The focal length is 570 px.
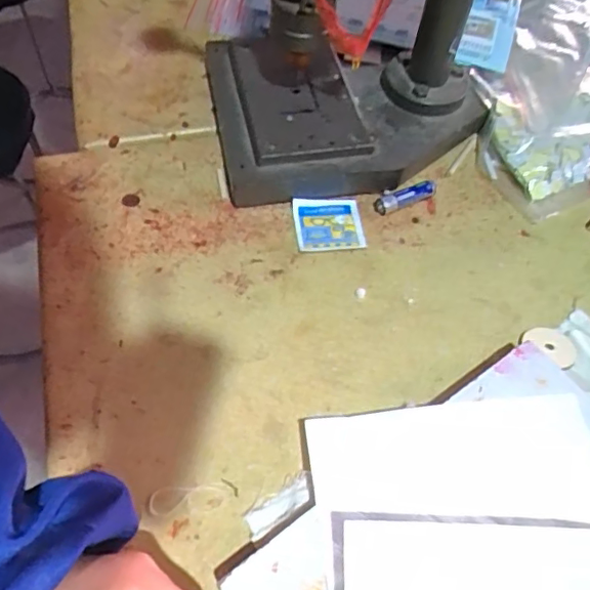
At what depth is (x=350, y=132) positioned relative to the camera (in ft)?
1.40

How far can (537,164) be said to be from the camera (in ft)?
1.47

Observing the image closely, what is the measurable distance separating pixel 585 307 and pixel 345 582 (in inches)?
9.90

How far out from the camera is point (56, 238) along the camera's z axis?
399 mm

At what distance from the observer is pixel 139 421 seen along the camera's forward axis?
0.33 meters

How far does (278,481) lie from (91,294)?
0.17m

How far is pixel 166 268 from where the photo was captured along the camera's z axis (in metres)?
0.39

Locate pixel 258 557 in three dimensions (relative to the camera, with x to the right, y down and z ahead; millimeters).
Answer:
(-18, 128, 278)

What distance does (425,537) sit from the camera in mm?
284

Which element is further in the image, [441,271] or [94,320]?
[441,271]

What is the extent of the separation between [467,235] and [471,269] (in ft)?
0.11

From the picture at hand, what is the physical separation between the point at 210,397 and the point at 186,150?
0.699ft

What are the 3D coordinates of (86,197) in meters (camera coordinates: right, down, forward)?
(-0.154, -0.072, 0.421)

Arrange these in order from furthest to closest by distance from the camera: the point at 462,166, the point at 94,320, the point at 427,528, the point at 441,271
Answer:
the point at 462,166, the point at 441,271, the point at 94,320, the point at 427,528

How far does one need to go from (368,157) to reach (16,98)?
70.0cm

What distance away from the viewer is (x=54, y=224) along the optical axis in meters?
0.40

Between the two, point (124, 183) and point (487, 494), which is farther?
point (124, 183)

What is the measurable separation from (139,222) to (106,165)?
0.06m

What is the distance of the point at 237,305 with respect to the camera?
1.258 ft

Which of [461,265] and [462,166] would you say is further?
[462,166]

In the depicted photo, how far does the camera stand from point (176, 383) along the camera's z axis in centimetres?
34.6

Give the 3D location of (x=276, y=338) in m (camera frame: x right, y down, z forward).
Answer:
(-0.012, 0.028, 0.369)

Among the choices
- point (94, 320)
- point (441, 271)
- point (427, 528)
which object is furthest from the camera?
point (441, 271)
